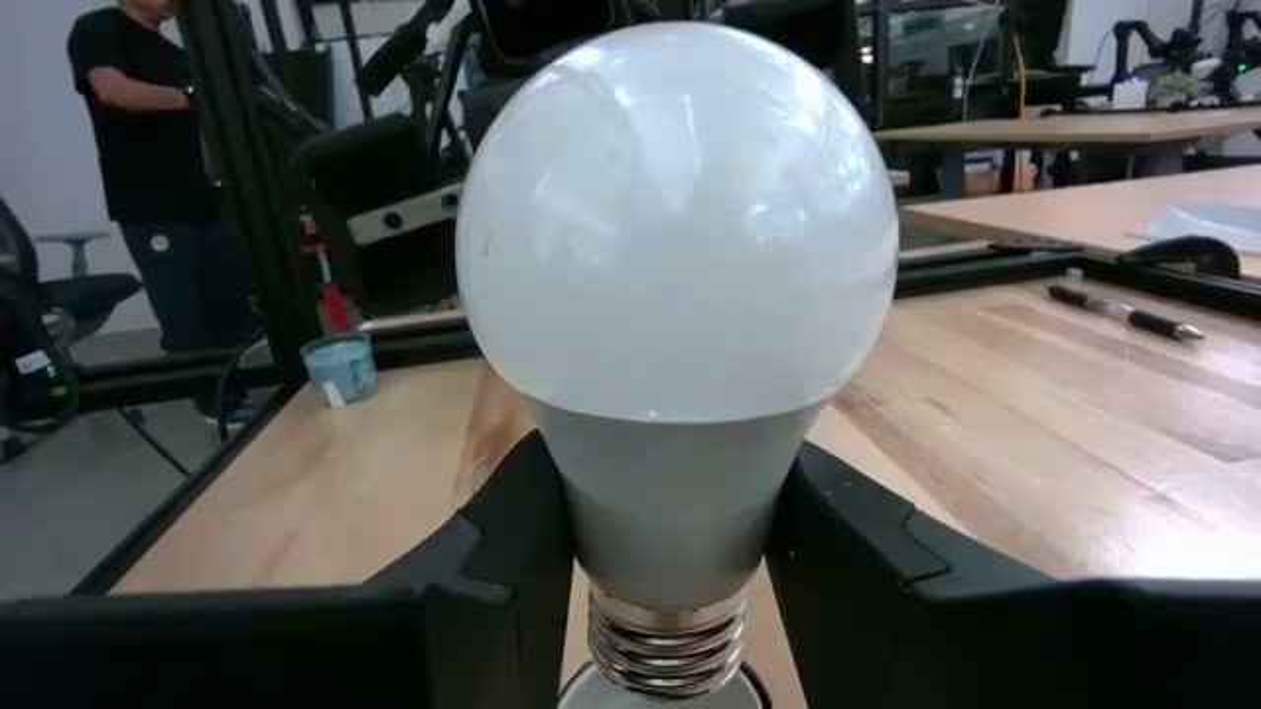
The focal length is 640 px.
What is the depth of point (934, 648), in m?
0.057
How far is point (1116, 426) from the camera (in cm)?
33.4
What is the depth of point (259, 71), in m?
0.468
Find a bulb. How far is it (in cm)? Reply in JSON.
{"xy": [676, 227], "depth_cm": 6.1}
